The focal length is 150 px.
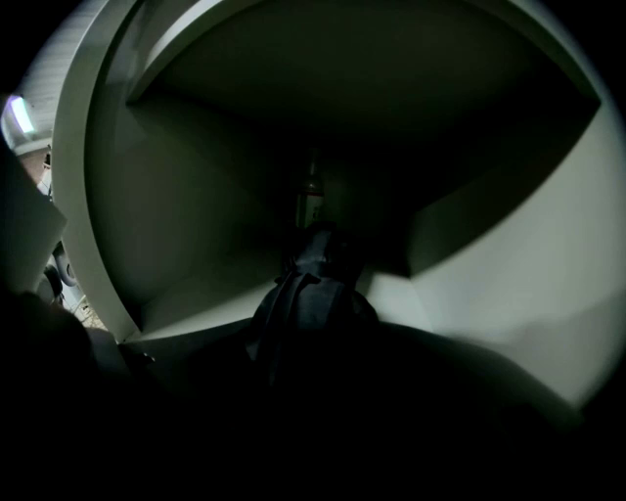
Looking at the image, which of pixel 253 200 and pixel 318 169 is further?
pixel 318 169

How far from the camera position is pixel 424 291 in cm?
15.6

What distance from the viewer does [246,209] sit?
0.758 ft

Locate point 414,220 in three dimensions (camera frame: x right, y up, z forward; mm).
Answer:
(176, 47, 228)

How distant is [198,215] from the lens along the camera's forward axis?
5.90 inches

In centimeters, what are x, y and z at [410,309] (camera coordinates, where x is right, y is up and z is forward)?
(12.0, -7.7, 15.6)

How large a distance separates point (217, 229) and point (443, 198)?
0.978 feet

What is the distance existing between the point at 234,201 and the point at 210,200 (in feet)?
0.137

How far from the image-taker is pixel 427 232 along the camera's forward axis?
0.175 metres

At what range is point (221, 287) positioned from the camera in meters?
0.151

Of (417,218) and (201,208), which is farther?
(417,218)

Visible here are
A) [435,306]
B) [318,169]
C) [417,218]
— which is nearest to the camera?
[435,306]

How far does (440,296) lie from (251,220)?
291 millimetres

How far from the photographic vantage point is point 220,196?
0.572 ft

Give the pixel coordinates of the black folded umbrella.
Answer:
[314,299]

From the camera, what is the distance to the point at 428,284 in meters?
0.151

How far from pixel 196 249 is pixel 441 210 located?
30.9 cm

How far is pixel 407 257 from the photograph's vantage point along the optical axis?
234mm
